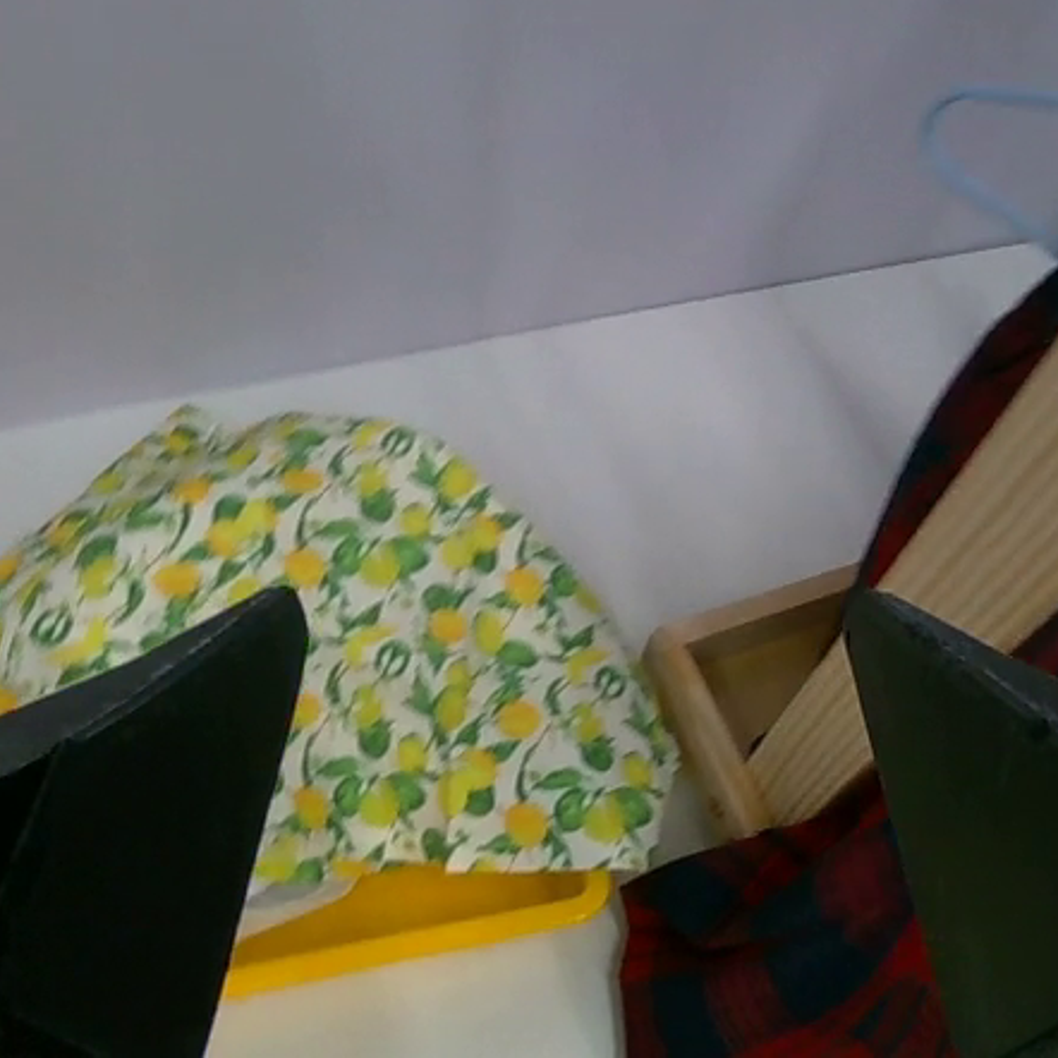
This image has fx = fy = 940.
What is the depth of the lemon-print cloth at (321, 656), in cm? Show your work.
True span ≈ 38.0 cm
Edge pixels: (74, 500), (645, 860)
Span in the image = √((645 - 74)² + (860 - 500)²) = 675 px
Distance from the camera = focal length × true span / span in the image = 940 × 38.0 / 675 = 52.9 cm
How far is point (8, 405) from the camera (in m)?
0.630
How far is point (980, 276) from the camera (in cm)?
87.9
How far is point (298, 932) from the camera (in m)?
0.483
